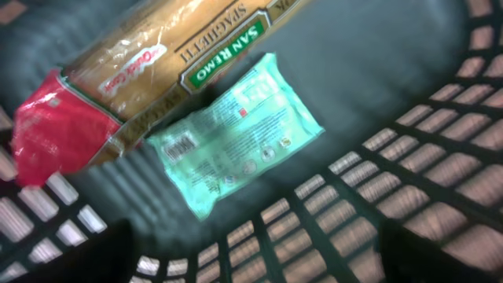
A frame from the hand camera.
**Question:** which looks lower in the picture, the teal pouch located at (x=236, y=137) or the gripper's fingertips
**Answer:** the gripper's fingertips

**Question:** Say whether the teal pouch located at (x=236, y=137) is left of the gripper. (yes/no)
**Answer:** yes

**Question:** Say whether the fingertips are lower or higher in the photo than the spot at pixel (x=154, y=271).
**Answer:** higher

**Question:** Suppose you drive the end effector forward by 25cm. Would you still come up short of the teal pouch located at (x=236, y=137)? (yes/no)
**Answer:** no

